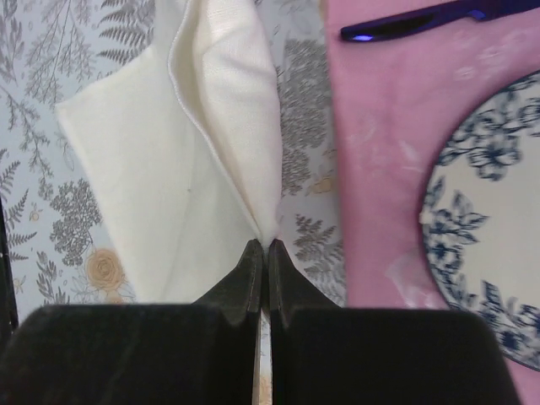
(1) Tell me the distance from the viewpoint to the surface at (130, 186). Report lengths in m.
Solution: 0.303 m
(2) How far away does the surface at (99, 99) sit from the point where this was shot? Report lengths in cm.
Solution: 30.5 cm
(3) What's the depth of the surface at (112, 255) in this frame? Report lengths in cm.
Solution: 31.1 cm
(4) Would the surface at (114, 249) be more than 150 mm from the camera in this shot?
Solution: yep
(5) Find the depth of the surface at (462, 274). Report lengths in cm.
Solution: 24.5 cm
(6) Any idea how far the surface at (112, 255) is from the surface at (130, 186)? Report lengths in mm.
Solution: 68 mm
